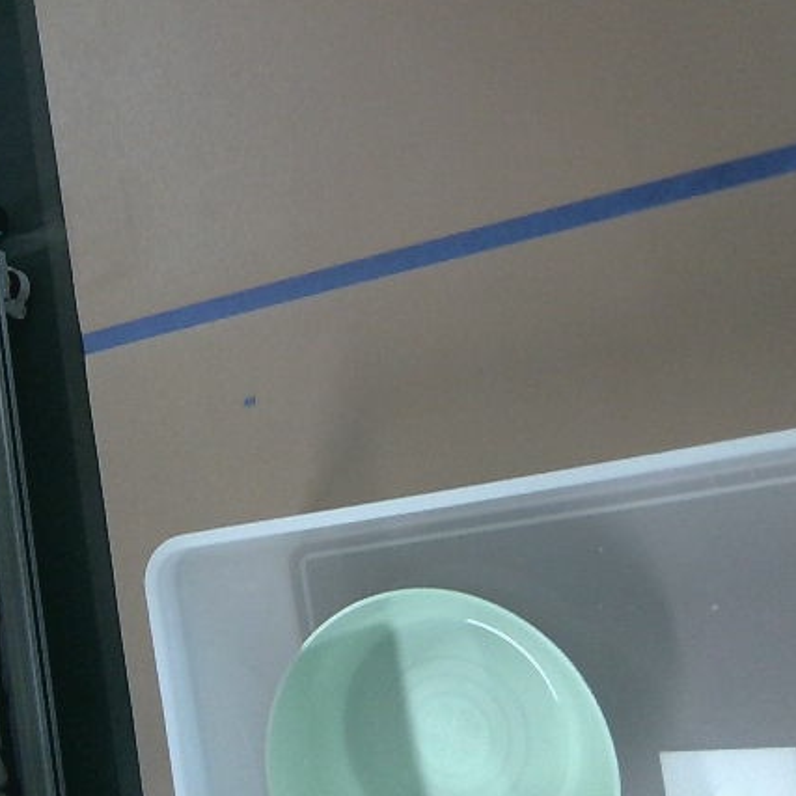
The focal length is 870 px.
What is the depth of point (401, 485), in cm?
36.6
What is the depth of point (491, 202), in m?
0.368
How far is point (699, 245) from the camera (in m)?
0.340
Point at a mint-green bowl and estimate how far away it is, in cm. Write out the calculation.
Location: (509, 735)
Edges: (273, 707), (599, 707)
Apparent span = 599 − 273 = 326 px
Real span ≈ 11.5 cm
Depth = focal length × real span / apparent span = 870 × 11.5 / 326 = 30.7 cm
